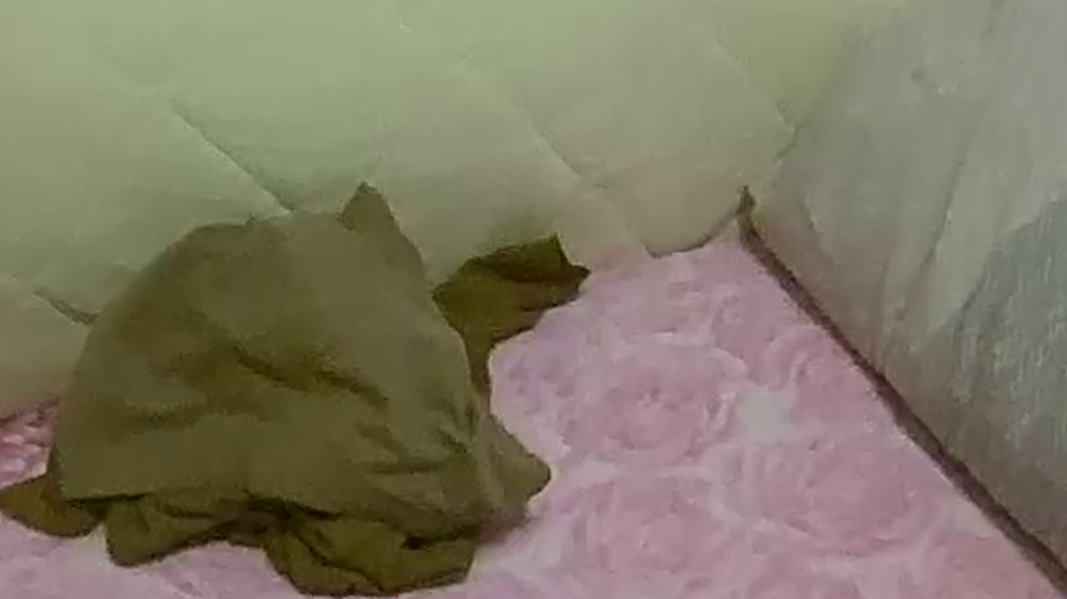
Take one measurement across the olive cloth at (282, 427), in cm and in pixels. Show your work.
Real span ≈ 24.7 cm
Opposite edges: (261, 550), (319, 214)
Span in pixels = sqrt((319 - 261)^2 + (550 - 214)^2) = 341 px
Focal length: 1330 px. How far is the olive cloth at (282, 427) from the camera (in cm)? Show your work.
Distance = focal length * real span / span in pixels = 1330 * 24.7 / 341 = 96.3 cm
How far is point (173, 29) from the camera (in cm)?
102.3
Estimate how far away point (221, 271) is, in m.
0.935
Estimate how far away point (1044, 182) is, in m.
0.926
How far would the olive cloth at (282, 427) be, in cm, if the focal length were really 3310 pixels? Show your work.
Distance = focal length * real span / span in pixels = 3310 * 24.7 / 341 = 239.8 cm
